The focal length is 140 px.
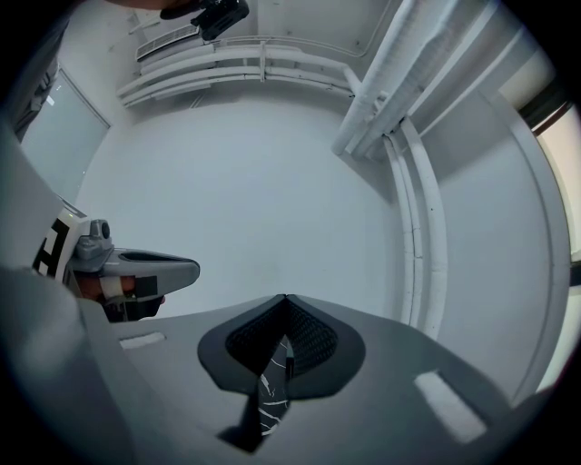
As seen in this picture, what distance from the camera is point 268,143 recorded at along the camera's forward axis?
3.363 ft

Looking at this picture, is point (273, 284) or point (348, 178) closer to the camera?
point (273, 284)

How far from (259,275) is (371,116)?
54.39 inches

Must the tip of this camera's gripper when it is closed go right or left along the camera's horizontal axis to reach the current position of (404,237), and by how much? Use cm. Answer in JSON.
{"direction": "right", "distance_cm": 68.8}

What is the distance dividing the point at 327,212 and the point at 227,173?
783mm

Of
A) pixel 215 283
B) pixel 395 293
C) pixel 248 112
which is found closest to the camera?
pixel 215 283

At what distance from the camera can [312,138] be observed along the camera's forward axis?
110.4 cm

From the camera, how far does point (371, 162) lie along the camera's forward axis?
115.4 centimetres

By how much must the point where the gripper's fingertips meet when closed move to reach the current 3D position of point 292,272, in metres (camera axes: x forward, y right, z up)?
(0.735, 0.020, -0.226)

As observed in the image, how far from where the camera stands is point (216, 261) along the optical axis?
78.8 centimetres

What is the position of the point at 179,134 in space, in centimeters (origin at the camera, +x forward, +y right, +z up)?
(94.1, -106.8, 90.2)

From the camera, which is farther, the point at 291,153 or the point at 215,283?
the point at 291,153

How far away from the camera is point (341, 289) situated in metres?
0.86

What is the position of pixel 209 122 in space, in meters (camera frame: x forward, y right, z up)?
(1.009, -0.786, 1.031)

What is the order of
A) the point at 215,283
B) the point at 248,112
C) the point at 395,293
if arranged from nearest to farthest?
1. the point at 215,283
2. the point at 395,293
3. the point at 248,112

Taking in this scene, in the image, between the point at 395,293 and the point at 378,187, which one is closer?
the point at 395,293

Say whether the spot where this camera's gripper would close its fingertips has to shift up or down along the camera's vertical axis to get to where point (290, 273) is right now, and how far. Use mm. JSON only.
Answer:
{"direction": "down", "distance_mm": 230}

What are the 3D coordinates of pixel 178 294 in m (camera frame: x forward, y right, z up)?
(0.700, -0.737, -0.433)

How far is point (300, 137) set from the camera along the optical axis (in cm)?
108.5

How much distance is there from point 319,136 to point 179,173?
4.090 ft

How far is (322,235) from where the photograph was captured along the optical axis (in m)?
0.92

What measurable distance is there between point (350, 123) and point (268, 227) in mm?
933

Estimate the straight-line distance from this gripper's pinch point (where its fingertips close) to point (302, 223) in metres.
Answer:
0.82

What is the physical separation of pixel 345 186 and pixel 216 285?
1173 mm

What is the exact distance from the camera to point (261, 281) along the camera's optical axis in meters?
0.80

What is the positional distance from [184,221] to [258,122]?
1066 millimetres

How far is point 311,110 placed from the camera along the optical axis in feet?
3.96
